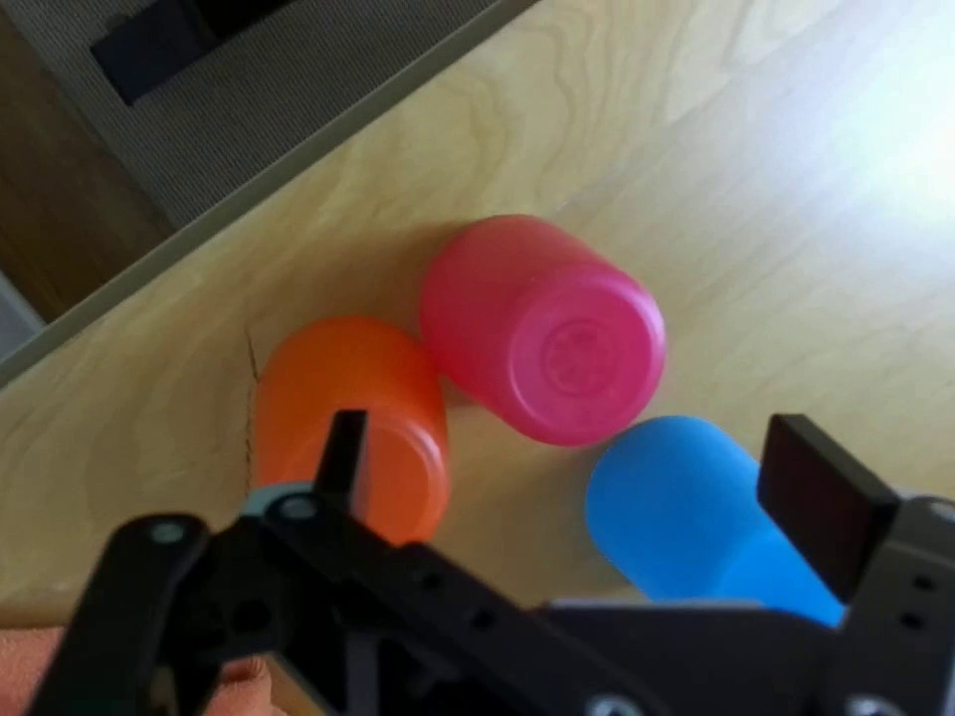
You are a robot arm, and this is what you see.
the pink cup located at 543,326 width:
6 cm.
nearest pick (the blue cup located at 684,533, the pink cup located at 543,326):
The pink cup.
